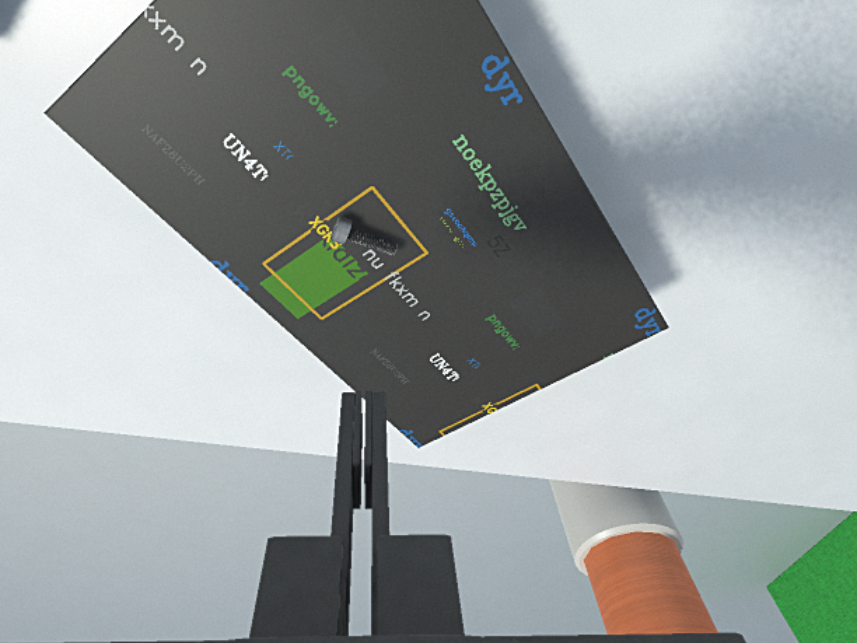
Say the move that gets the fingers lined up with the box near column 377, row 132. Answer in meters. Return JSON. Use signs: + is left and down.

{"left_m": 0.00, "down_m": -0.04}

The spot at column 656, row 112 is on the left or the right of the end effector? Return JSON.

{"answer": "right"}

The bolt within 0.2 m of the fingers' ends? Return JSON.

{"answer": true}

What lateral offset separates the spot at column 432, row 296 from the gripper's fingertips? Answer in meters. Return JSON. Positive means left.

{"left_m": -0.03}

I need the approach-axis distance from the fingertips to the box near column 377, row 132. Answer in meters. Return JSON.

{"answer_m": 0.11}

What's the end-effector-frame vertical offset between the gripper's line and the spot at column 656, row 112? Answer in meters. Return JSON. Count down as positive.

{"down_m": -0.04}

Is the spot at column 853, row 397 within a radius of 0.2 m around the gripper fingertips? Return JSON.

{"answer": false}

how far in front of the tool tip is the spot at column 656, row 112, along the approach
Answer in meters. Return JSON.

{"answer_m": 0.15}

